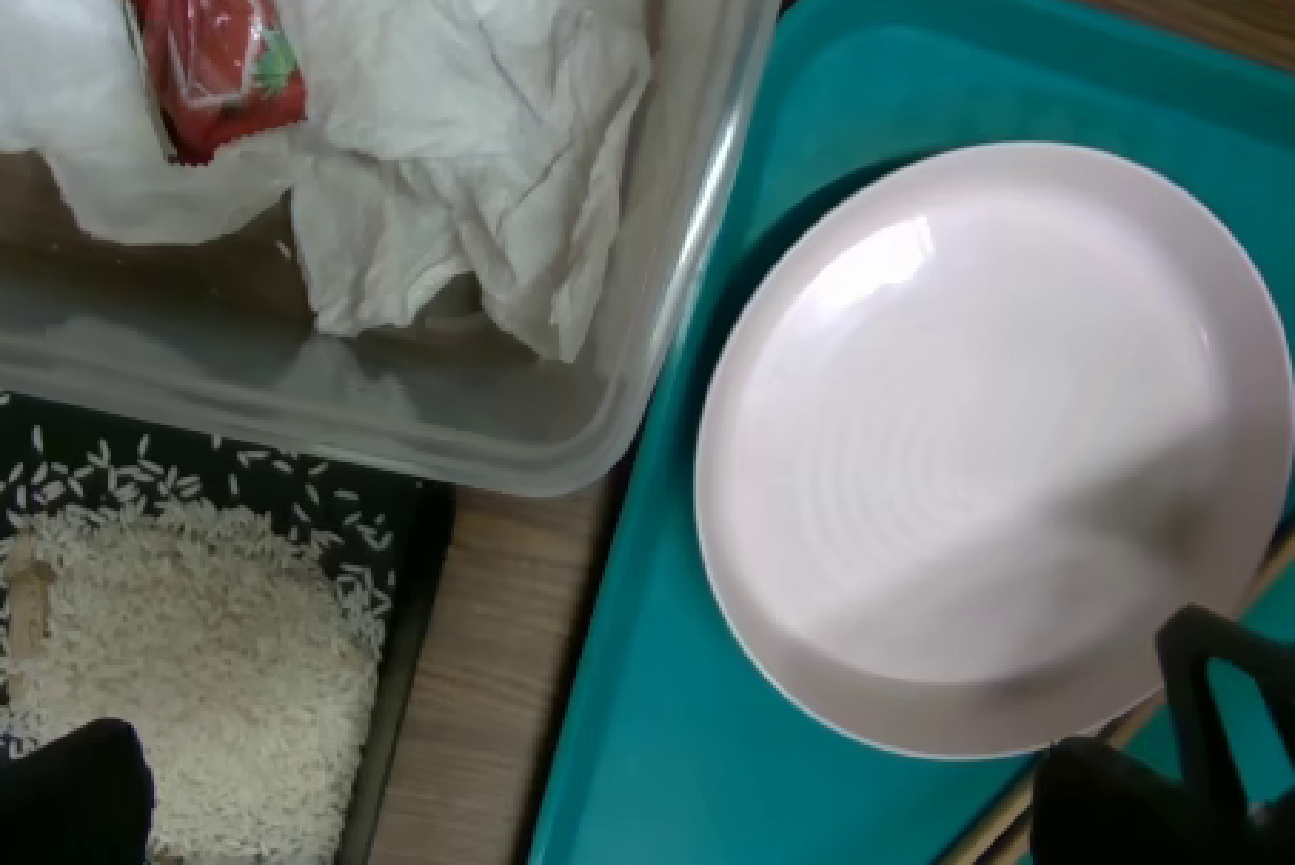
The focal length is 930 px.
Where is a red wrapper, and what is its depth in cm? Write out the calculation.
Position in the image: (229, 87)
Opposite edges: (139, 49), (272, 6)
Size in pixels = √((272 − 139)² + (49 − 6)²) = 140 px
True size ≈ 3.3 cm
Depth = focal length × true size ÷ size in pixels = 930 × 3.3 ÷ 140 = 21.9 cm
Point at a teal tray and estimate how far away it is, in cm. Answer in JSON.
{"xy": [737, 829], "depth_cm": 31.2}
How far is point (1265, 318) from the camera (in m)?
0.280
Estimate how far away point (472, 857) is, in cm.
30.5
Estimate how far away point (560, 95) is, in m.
0.229
